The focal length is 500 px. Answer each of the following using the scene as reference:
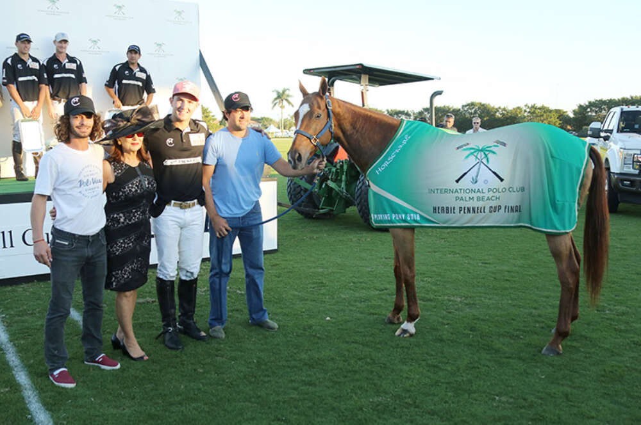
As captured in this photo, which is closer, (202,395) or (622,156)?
(202,395)

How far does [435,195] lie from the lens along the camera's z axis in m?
3.79

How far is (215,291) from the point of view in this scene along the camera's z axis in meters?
3.99

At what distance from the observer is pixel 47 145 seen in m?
7.38

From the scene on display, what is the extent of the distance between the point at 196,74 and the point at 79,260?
674 centimetres

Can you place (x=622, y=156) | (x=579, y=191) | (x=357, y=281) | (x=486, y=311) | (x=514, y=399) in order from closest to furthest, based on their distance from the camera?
(x=514, y=399) < (x=579, y=191) < (x=486, y=311) < (x=357, y=281) < (x=622, y=156)

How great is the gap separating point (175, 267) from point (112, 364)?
0.76 metres

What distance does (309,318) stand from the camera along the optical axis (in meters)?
4.26

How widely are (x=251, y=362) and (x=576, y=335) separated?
2.47 metres

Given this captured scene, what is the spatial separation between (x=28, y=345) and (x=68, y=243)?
48.8 inches

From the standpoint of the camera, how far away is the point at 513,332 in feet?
12.9

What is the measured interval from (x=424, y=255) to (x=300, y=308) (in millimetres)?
2489

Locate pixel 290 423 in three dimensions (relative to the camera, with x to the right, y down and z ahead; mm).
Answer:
(-159, 1104, 2643)

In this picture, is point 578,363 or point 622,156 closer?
point 578,363

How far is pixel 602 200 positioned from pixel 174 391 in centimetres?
329

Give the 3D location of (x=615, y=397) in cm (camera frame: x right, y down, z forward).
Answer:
(169, 106, 290)

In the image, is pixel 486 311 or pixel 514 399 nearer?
pixel 514 399

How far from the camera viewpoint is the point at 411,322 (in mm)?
3943

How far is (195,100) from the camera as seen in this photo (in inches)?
138

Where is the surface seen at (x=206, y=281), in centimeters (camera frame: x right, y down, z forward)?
(-122, 74, 543)

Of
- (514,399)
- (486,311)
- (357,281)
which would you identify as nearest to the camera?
(514,399)

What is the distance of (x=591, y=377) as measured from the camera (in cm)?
316

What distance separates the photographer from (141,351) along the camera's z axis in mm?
3504
